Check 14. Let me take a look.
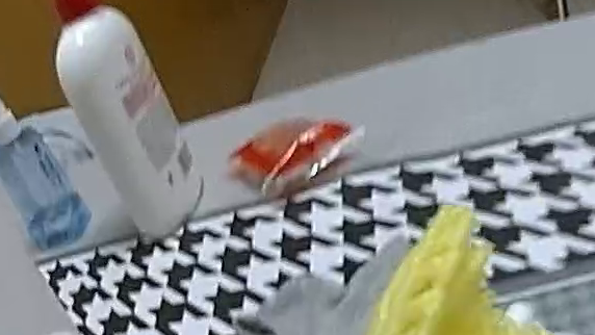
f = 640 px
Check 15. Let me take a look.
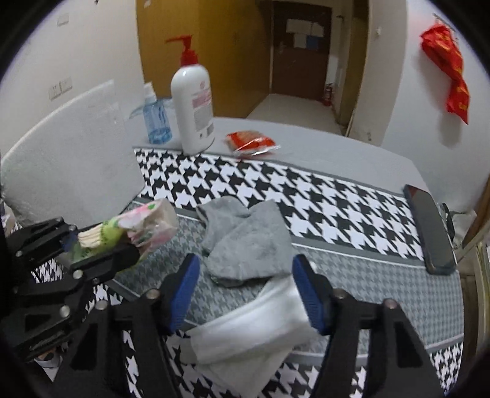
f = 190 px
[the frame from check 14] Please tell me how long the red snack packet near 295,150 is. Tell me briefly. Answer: close to 8.2 cm
